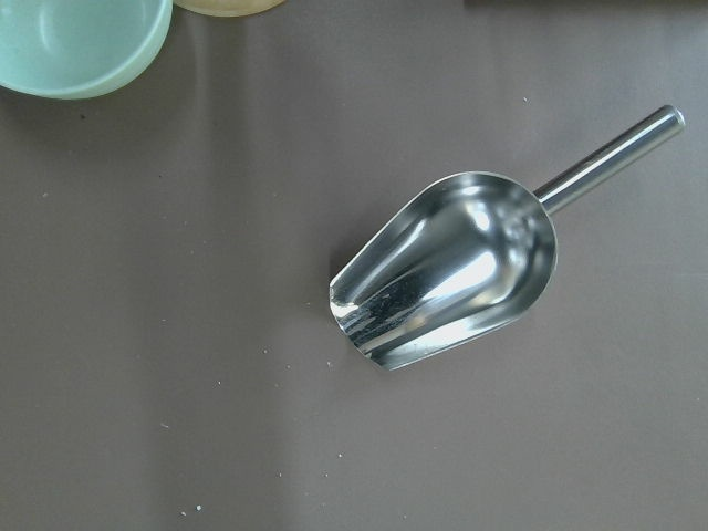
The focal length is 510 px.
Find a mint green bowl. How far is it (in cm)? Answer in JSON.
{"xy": [77, 45], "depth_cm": 33.6}
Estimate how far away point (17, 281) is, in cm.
34.3
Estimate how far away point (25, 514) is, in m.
0.34
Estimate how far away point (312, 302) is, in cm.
34.6
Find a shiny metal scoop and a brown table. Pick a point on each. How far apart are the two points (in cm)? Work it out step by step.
Shiny metal scoop: at (448, 271), depth ~ 32.3 cm
Brown table: at (167, 366), depth ~ 34.5 cm
Offset across the image ~ 19.6 cm
Depth offset = 34.5 - 32.3 = 2.2 cm
Straight-line distance = sqrt(offset across the image**2 + depth offset**2) = sqrt(19.6**2 + 2.2**2) = 19.7 cm
